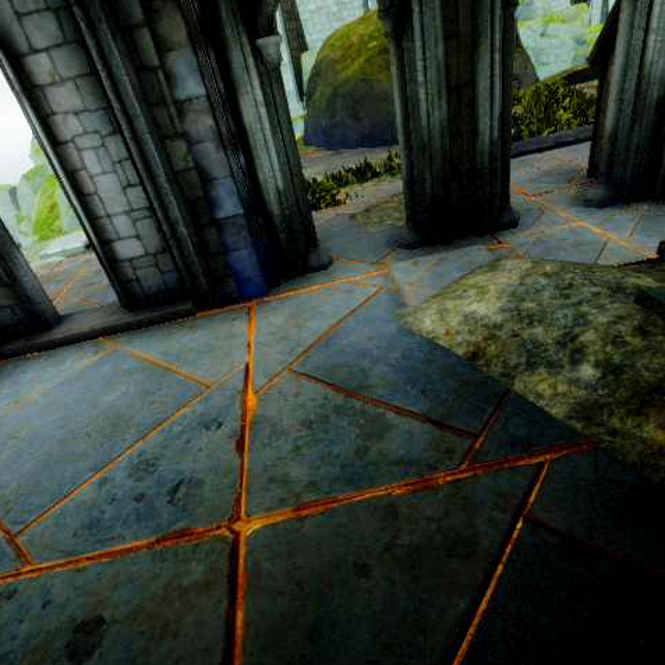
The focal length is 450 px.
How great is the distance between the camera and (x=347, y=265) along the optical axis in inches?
199

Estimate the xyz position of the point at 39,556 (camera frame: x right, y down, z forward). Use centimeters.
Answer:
(-164, 126, 244)

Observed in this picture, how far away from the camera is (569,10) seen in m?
24.4

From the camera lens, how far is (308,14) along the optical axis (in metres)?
23.9

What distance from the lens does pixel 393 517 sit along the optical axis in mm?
2239

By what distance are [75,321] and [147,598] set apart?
3562mm

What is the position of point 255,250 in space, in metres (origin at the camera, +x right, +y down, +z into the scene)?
(-0.78, -0.83, 4.61)

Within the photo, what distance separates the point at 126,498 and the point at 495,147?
4529 mm

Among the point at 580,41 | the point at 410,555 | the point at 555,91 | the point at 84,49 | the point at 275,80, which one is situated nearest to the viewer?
the point at 410,555

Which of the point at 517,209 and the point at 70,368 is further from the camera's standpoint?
the point at 517,209

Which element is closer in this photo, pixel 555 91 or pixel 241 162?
pixel 241 162

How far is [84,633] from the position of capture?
6.64ft

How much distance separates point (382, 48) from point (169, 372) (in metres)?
12.9

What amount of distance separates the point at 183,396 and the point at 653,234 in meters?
4.58

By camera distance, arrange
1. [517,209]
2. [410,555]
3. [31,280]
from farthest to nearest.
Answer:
[517,209] → [31,280] → [410,555]

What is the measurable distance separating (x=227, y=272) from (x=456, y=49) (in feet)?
9.76

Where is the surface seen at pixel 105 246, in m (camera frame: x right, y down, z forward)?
(-2.23, -0.84, 4.41)

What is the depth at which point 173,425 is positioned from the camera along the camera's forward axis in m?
3.21

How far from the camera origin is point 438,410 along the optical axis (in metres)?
2.83

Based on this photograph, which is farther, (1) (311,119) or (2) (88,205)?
(1) (311,119)

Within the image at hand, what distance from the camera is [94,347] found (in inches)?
178

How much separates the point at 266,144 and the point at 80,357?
109 inches

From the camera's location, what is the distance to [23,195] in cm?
2923
